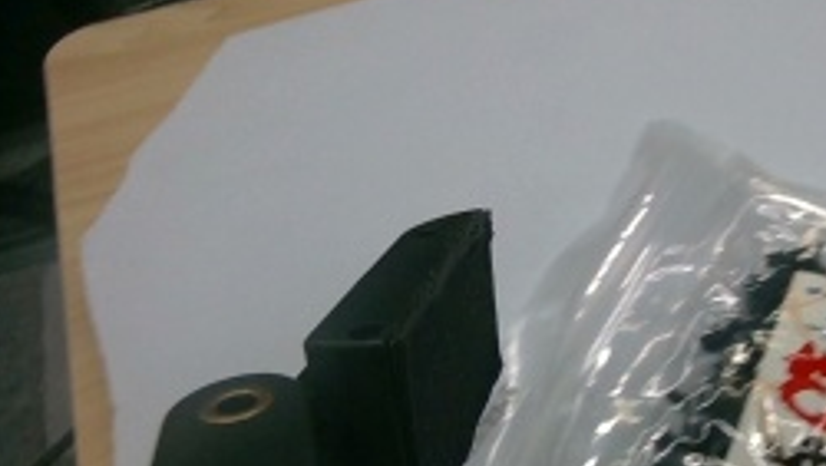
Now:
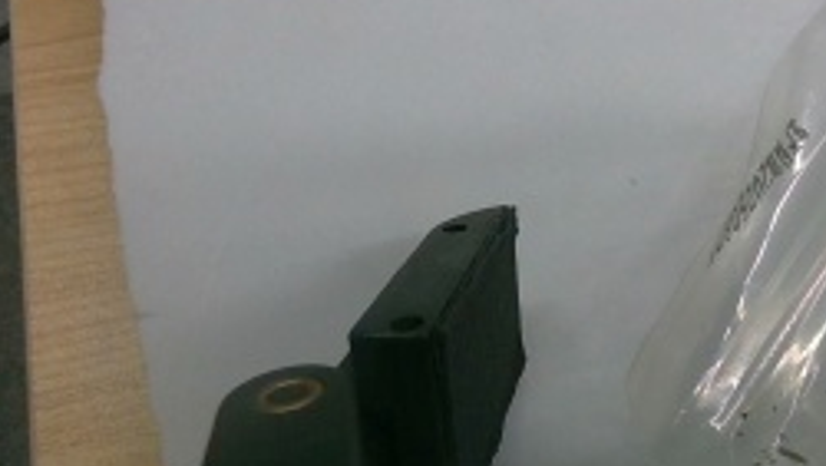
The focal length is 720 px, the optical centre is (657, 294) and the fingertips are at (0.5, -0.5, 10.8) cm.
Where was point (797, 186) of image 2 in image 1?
[507, 430]
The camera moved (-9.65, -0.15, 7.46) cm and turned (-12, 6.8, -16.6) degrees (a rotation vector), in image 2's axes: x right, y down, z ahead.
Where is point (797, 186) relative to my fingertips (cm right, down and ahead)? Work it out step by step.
Match in image 1: (507, 430)
Lens distortion: small
Corrected for the turn = (507, 430) rotated by (12, -6.8, 16.6) degrees = (406, 220)
Shift in x = 406 - 797 = -391 px
Pixels from centre = 406 - 657 = -251 px
Depth = (focal length * move right - pixels from centre * move ahead) / shift = (720 * (-9.65) - (-251) * 7.46) / (-391) = (-6948 - (-1872.46)) / (-391) = -5075.54 / (-391) = 13.0 cm
Right of the camera = (x - centre x) * depth / focal length = (797 - 657) * 13.0 / 720 = 2.5 cm
Down from the camera = (y - centre y) * depth / focal length = (186 - 294) * 13.0 / 720 = -1.9 cm
From the fingertips = (right, down, depth) - fingertips = (2.5, -1.9, 13.0) - (0.5, -0.5, 10.8) = (2.0, -1.4, 2.2) cm
If I closed now, would that point be between the fingertips? no
